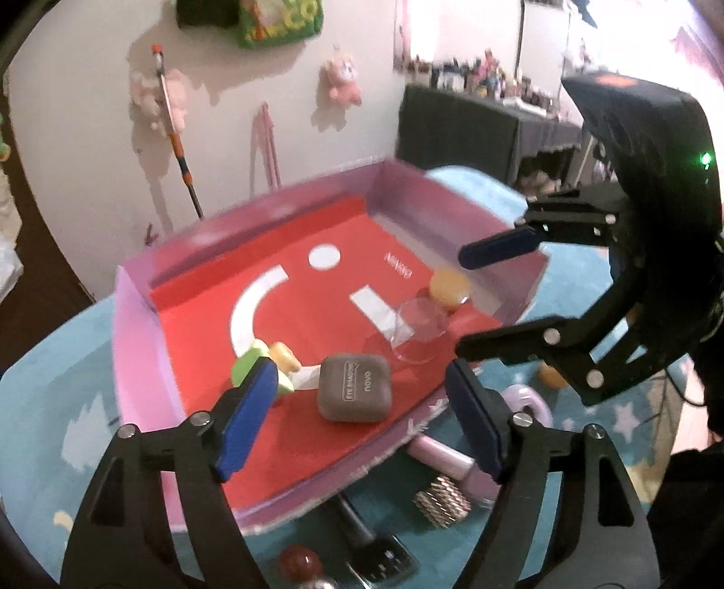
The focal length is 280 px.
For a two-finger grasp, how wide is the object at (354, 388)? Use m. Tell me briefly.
Probably around 0.048 metres.
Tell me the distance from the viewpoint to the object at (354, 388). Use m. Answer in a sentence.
The camera is 0.171 metres from the object at (354, 388).
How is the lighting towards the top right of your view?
It is very bright there, with the background looking washed out.
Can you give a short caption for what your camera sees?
Robot grippers reach around a shallow pink box with a red base and a few small items inside, on a patterned blue surface.
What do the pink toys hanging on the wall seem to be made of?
They look like they are made of soft plush fabric.
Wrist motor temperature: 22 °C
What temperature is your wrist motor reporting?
My wrist motor is reporting 22 °C.
